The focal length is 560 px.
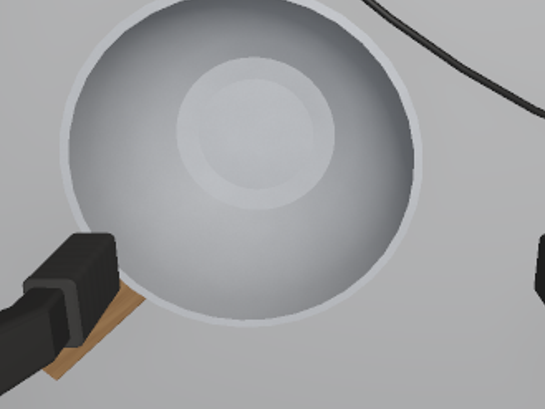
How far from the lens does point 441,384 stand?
274mm

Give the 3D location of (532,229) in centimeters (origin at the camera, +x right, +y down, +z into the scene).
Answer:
(11.6, 1.1, 24.0)

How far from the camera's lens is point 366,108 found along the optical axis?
0.205 m

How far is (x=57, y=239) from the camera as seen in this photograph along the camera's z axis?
25.7 cm

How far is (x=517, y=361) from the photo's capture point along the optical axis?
266mm

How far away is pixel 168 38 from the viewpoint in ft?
0.642

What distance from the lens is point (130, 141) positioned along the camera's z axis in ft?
0.713

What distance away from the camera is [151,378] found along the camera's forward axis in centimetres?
28.2

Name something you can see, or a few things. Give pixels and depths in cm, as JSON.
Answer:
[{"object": "bowl", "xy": [242, 154], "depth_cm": 23.2}]

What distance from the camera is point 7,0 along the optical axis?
219 millimetres
